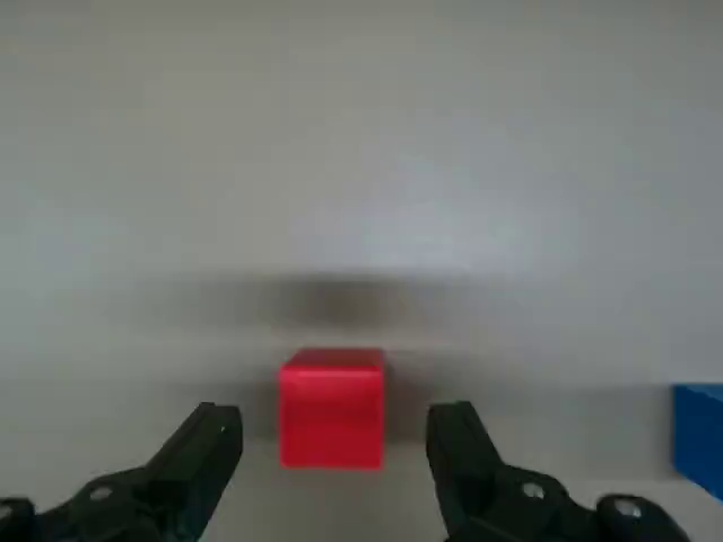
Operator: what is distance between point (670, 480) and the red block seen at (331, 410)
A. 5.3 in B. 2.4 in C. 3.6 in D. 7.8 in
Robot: D
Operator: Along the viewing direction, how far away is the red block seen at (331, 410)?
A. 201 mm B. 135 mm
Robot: A
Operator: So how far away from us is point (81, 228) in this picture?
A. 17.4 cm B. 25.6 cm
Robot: B
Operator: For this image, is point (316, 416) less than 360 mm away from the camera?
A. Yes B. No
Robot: A
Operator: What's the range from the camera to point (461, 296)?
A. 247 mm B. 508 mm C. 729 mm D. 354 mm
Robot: A
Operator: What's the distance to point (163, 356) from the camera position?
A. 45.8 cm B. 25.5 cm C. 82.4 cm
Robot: B
